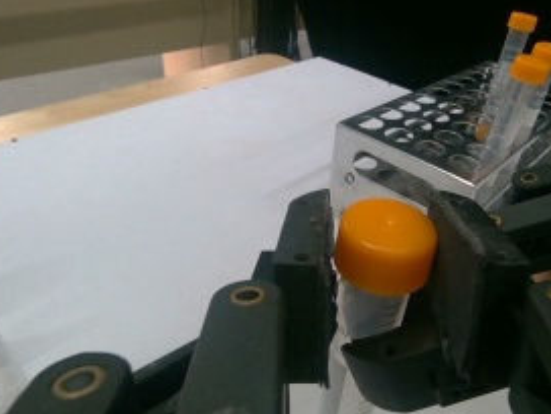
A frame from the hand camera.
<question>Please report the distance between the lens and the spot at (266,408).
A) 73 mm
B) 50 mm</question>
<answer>B</answer>
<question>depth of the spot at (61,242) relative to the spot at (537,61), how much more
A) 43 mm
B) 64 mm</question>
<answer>B</answer>
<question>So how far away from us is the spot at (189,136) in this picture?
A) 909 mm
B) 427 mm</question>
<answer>B</answer>
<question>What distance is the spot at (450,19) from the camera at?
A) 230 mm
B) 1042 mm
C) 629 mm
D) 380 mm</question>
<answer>B</answer>
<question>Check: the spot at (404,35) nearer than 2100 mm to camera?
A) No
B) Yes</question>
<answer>B</answer>
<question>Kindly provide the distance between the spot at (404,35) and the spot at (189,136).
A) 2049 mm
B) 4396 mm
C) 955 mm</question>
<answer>C</answer>
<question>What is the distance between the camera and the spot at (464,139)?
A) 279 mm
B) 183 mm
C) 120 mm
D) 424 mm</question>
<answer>A</answer>
